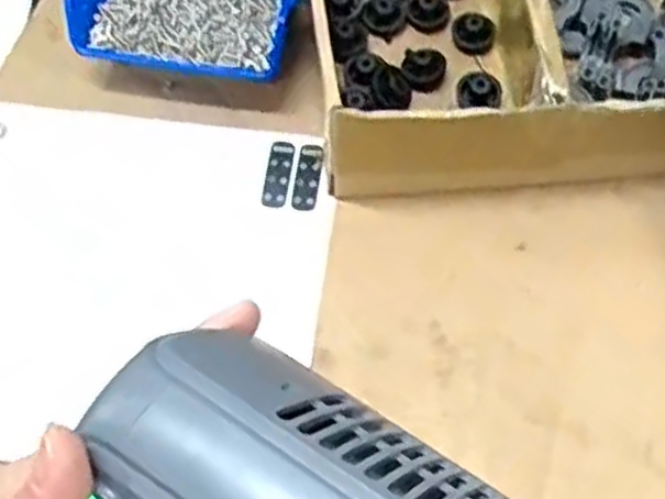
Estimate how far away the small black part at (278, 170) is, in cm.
43.5
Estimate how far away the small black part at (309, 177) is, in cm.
43.5
